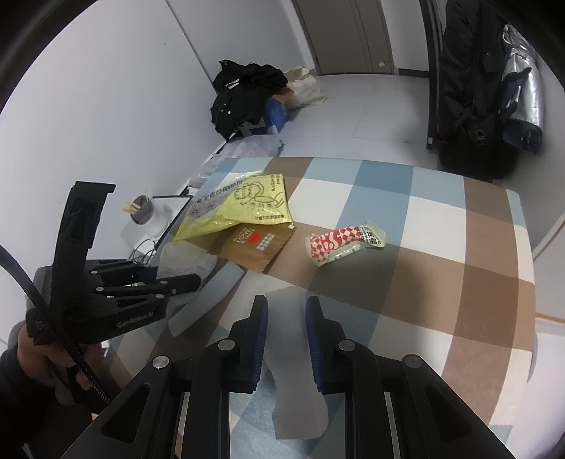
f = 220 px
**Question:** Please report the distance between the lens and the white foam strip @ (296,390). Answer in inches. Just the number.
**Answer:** 3.4

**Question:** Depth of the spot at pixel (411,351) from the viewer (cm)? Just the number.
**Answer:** 11.7

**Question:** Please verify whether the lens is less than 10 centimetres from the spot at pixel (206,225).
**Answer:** No

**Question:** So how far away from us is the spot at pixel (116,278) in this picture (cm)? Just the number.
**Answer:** 16.7

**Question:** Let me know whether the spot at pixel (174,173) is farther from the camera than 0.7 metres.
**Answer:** Yes

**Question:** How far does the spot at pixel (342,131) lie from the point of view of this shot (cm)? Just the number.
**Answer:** 107.3

